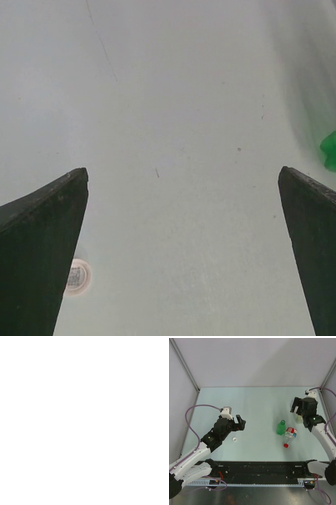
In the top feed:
the white cap at (77, 276) lateral offset from jaws: left by 3.8 inches
forward reach from the fingertips to the white cap at (77, 276): 0.3 inches
